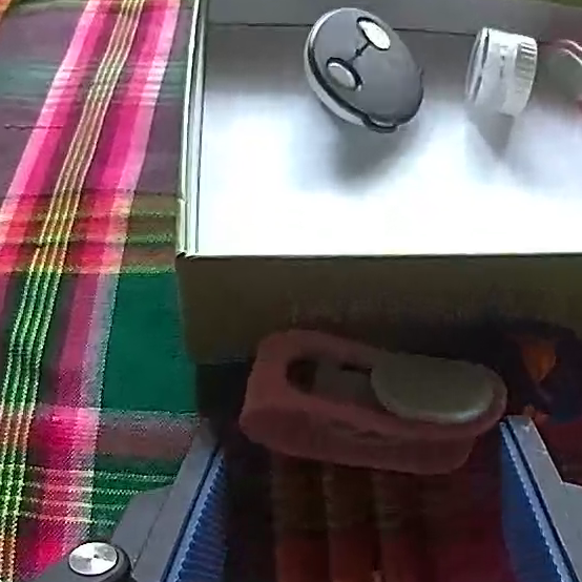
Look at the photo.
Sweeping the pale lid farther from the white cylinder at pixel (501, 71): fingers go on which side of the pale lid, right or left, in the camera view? Right
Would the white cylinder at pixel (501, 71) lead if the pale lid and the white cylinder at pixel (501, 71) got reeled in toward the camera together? No
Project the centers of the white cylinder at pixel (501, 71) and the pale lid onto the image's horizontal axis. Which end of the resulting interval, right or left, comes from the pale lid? Left
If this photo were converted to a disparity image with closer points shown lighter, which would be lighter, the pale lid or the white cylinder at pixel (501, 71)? The pale lid
